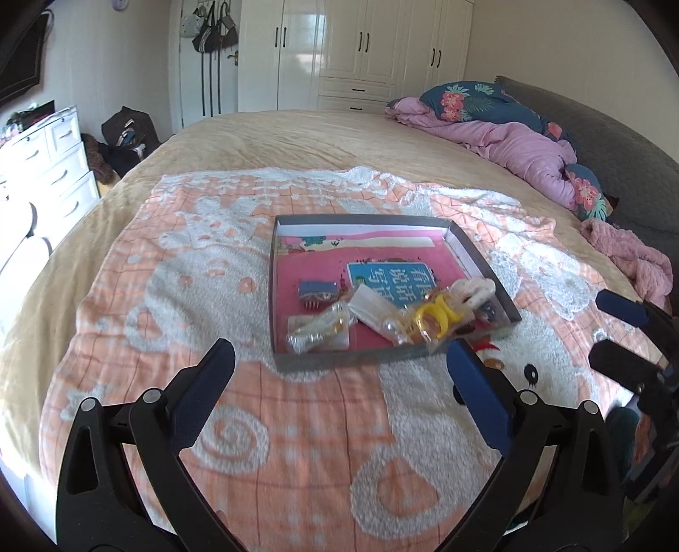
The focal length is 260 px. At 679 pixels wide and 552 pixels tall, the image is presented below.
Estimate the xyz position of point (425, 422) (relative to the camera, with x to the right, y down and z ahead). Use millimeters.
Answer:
(81, 143, 208)

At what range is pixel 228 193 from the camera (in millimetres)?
495

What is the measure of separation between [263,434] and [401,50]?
2969mm

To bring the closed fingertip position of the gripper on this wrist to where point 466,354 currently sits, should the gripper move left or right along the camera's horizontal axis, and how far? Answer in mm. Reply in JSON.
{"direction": "right", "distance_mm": 51}

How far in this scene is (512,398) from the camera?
6.2 centimetres

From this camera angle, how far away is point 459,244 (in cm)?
41.0

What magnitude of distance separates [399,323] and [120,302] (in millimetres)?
357

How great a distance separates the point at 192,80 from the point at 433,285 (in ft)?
11.29

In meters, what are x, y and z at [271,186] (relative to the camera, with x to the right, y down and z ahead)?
(-0.146, -0.182, 0.529)

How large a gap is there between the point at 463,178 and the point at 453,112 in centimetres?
65.6

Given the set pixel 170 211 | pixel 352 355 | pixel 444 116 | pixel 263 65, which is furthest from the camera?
pixel 263 65

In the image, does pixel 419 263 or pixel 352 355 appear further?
pixel 419 263

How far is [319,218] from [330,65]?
96.49 inches

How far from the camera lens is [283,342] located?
260mm

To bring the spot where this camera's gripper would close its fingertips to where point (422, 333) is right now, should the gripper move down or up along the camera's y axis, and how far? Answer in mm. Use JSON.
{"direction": "down", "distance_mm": 25}

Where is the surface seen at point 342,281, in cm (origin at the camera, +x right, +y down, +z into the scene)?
(0.4, 1.3, 33.8)

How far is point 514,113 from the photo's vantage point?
0.93m

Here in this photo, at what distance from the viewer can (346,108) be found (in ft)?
7.48

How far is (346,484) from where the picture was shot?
0.16m

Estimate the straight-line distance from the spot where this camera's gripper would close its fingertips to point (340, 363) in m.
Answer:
0.12

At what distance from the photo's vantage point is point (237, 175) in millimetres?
570

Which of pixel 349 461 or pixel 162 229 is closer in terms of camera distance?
pixel 349 461

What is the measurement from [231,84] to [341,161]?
2773mm

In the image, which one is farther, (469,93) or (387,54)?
(387,54)

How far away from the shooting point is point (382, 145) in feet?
2.98

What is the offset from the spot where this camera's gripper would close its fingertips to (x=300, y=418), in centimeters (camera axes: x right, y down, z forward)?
(-3.4, 9.6, 7.3)

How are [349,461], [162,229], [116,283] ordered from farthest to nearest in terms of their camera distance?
1. [162,229]
2. [116,283]
3. [349,461]
